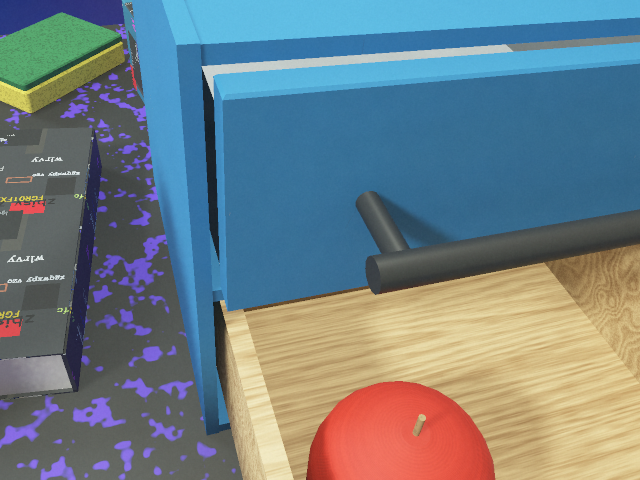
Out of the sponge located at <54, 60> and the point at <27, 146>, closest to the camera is the point at <27, 146>.
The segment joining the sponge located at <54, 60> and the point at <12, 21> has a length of 176.8 cm.
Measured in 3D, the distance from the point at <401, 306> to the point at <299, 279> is 14.1 cm.
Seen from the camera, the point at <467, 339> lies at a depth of 32.2 cm.
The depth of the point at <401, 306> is 33.4 cm.
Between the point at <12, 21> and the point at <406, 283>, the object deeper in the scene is the point at <12, 21>.
